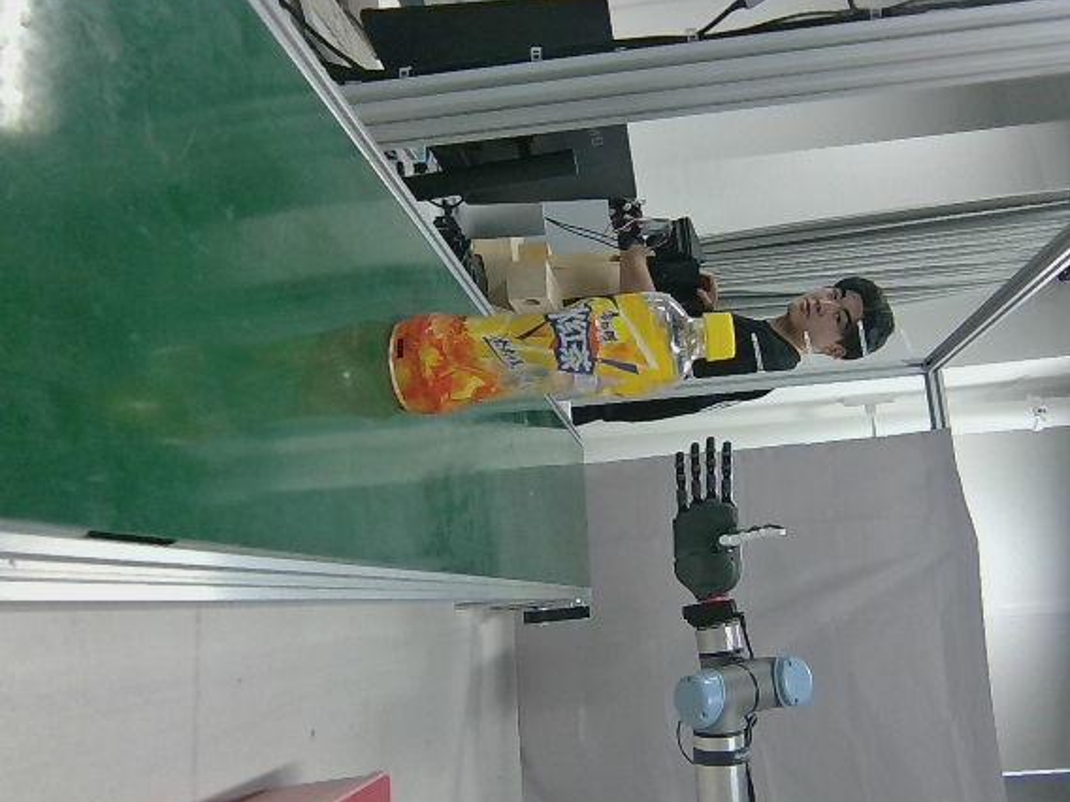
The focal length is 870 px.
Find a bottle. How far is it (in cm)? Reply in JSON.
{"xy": [630, 343], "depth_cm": 55.2}
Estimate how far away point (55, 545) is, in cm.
24.6
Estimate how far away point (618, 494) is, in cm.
183.3
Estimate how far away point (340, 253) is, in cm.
47.6
